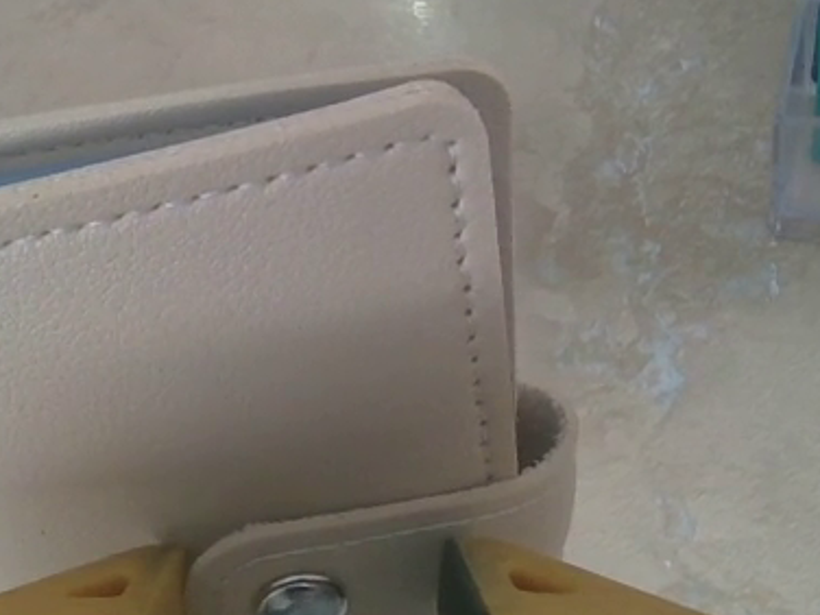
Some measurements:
With a dark bar growing down from the image's top, would the wallet stay uncovered longer than the snap? Return JSON.

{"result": "no"}

If the wallet is to end up where the snap is now, must it go right or left in the camera view? Return JSON.

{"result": "right"}

If you sort the wallet and the snap by x ascending, which is at index 0, the snap or the wallet? Return JSON.

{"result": "the wallet"}

If the picture were flipped upside down, would the wallet be above the snap? Return JSON.

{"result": "no"}

